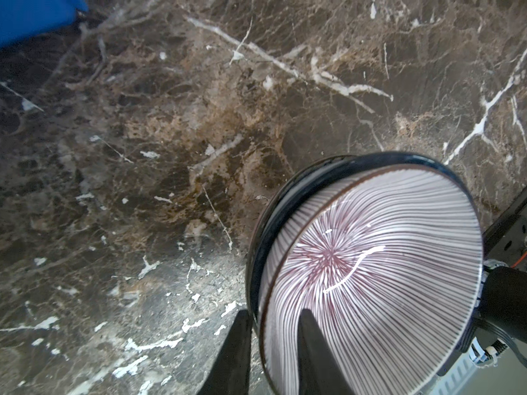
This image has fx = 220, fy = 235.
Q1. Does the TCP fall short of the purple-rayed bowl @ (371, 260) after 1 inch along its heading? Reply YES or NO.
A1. YES

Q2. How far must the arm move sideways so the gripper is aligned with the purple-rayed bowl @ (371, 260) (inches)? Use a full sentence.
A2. Measured sideways from the fingers, the position of the purple-rayed bowl @ (371, 260) is 2.5 inches right.

